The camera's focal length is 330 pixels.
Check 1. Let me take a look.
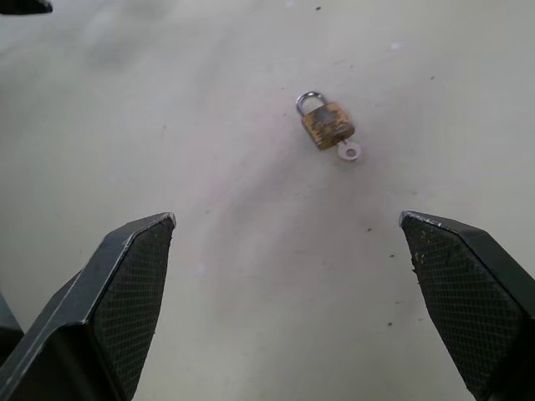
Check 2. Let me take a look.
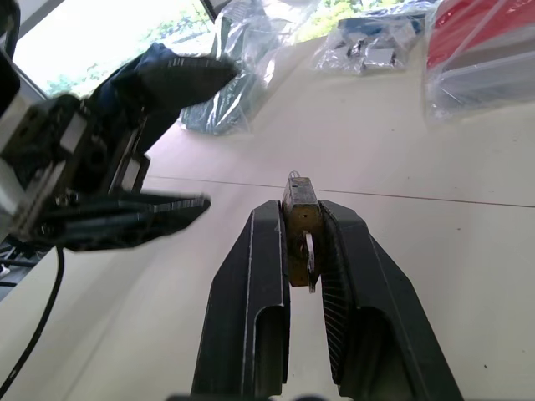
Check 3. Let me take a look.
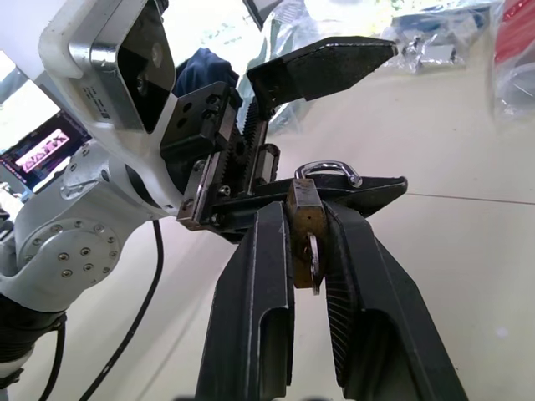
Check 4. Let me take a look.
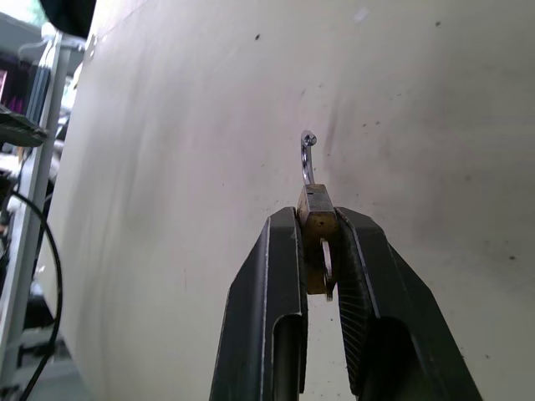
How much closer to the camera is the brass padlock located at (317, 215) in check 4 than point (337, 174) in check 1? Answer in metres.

0.085 m

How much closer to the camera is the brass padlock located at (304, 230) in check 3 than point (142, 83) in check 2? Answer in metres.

0.078 m

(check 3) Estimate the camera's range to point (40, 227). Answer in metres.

0.171 m

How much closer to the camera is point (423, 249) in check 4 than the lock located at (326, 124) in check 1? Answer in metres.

0.084 m

